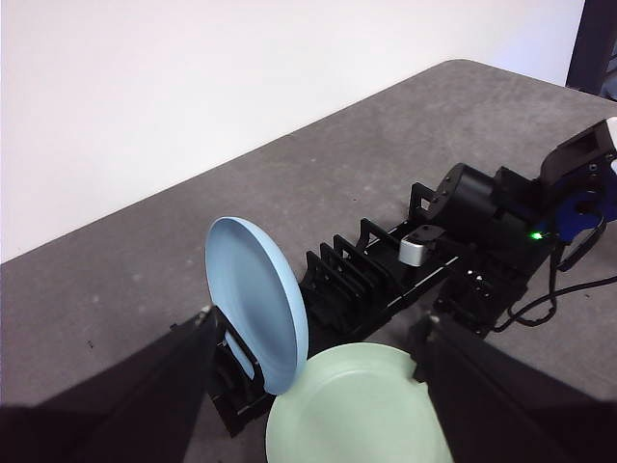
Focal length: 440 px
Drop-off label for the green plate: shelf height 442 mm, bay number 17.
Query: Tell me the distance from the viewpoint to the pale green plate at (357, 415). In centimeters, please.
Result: 48.1 centimeters or so.
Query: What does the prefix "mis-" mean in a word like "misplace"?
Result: It means wrongly or badly.
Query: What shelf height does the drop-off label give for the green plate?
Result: 442 mm
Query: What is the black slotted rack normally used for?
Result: It holds plates upright for drying or storage.
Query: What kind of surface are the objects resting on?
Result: A plain dark grey tabletop
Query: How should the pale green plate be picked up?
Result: Grip it gently by the rim
